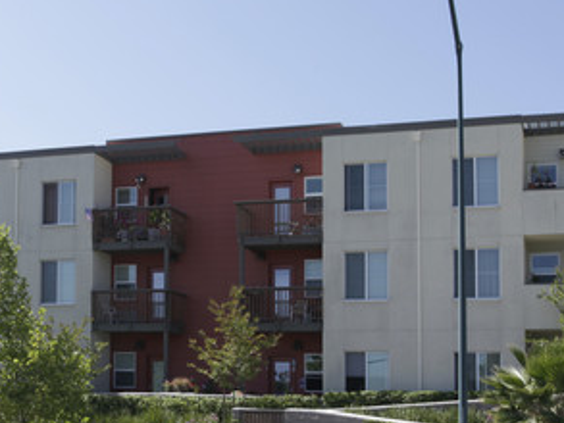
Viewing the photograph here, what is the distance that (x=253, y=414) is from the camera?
77.3 feet

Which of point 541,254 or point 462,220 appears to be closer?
point 462,220

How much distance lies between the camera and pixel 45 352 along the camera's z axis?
826 inches

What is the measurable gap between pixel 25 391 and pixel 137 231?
1285 cm

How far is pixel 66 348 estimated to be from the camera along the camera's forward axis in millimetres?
21440

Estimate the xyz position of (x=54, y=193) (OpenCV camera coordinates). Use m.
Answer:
(-7.72, -0.64, 34.00)

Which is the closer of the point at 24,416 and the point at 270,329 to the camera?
the point at 24,416

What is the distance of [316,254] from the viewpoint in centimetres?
3273

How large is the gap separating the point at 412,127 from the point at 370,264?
4142 millimetres

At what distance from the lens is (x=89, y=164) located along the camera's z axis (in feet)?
110

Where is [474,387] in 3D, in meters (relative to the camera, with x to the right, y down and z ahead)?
(5.17, 4.78, 28.18)

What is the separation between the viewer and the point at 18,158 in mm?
33984

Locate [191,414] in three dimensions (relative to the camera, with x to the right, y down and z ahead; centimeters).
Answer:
(-226, 510, 2521)

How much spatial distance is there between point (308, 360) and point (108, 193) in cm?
913

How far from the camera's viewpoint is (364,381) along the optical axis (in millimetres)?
29525

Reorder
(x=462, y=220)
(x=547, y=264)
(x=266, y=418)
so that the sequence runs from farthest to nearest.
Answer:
1. (x=547, y=264)
2. (x=266, y=418)
3. (x=462, y=220)

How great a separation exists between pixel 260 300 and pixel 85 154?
25.8 ft

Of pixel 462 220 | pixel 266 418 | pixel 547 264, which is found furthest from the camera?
pixel 547 264

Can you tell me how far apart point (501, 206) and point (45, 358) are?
46.3 ft

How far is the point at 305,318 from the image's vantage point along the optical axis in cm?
3053

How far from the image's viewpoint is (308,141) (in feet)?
107

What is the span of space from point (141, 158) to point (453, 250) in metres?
11.4

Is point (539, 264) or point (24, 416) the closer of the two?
point (24, 416)
